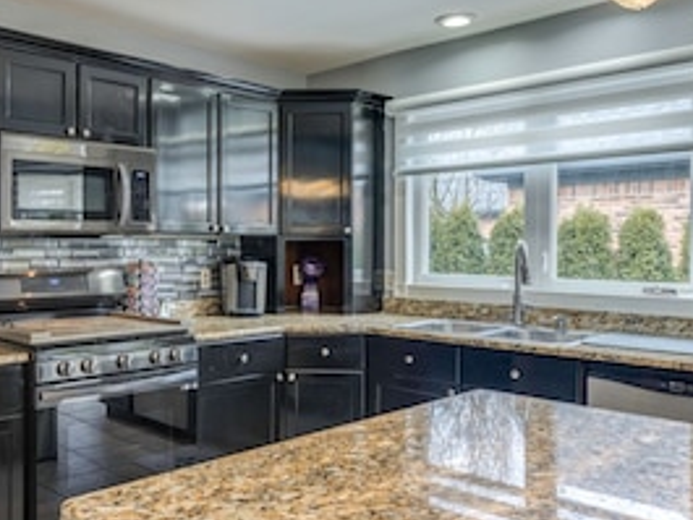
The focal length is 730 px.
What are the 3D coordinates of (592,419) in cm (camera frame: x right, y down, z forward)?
(54, 37, 183)

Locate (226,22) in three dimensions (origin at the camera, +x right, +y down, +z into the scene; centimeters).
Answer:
(-62, -119, 358)

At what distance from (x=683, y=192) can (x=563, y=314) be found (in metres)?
0.73

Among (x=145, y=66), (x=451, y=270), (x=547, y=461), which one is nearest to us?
(x=547, y=461)

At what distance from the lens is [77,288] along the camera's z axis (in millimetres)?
3376

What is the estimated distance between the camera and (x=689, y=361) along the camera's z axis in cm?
280

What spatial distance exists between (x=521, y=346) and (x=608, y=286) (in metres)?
0.72

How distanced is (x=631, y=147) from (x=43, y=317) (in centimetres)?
275

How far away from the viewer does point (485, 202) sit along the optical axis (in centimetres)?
406

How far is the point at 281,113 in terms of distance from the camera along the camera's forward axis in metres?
4.09

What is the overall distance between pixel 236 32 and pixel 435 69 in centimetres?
110

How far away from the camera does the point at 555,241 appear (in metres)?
3.81

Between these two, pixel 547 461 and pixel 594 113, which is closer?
pixel 547 461

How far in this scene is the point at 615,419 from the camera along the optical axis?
1.84 metres

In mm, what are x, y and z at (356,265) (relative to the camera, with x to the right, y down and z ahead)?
(24, 28, 4170)

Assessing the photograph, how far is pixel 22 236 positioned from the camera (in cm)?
316

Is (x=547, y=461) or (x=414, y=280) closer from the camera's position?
(x=547, y=461)

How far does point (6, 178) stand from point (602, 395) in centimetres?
246

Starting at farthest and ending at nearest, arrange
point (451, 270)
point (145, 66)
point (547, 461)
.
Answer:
point (451, 270), point (145, 66), point (547, 461)

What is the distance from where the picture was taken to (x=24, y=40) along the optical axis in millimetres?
2840

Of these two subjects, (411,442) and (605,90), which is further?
(605,90)

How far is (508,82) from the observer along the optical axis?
382cm

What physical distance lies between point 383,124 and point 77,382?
7.90 ft
